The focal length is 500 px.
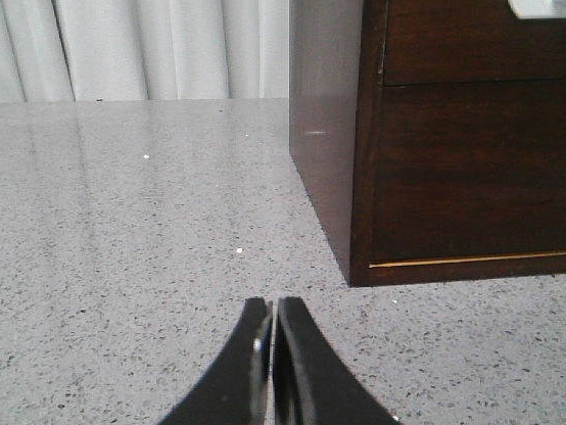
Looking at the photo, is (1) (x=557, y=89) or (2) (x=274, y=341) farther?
(1) (x=557, y=89)

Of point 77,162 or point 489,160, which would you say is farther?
point 77,162

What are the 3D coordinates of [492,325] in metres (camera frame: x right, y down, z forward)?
(0.108, 0.058, 0.266)

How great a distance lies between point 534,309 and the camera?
0.913 feet

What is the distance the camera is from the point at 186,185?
1.440ft

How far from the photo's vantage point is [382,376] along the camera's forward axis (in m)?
0.234

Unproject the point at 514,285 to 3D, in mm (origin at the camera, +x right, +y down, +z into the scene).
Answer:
(133, 42, 298)

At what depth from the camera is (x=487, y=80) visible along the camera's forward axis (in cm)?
25.3

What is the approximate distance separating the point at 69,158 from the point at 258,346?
471mm

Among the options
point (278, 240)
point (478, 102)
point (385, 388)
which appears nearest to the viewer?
point (385, 388)

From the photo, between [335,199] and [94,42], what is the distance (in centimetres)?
53.2

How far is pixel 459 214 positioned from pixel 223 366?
228 millimetres

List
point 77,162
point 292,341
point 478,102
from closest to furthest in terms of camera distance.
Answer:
point 292,341 < point 478,102 < point 77,162

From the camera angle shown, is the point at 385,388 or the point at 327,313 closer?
the point at 385,388

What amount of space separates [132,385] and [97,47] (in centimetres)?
59.1

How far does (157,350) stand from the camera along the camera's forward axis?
249mm

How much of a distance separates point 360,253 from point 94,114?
49.5 cm

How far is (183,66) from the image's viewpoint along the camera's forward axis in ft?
2.341

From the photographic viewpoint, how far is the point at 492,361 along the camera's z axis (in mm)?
243

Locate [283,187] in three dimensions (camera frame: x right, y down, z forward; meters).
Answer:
(0.000, -0.022, 0.436)

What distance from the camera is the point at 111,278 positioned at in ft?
1.005

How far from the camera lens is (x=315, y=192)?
0.383m

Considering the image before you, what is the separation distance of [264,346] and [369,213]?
7.62 inches
